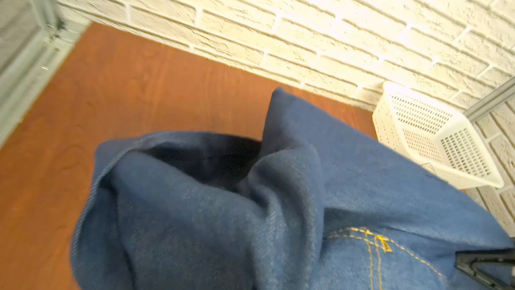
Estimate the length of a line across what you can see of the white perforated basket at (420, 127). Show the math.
True size ≈ 38.8 cm
Edge pixels: (378, 102), (499, 175)
Apparent size = √((499 - 378)² + (175 - 102)²) = 141 px
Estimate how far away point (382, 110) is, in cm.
70.0
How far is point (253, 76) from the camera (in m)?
0.64
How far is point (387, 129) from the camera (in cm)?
67.5
